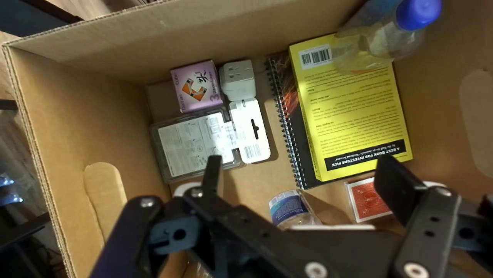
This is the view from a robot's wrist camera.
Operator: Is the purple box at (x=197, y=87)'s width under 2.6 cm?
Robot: No
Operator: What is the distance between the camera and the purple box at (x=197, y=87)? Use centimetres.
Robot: About 39.2 cm.
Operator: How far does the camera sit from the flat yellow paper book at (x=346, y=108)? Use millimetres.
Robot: Maybe 414 mm.
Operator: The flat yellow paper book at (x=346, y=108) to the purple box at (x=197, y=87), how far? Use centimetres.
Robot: Around 21.7 cm, point to point.
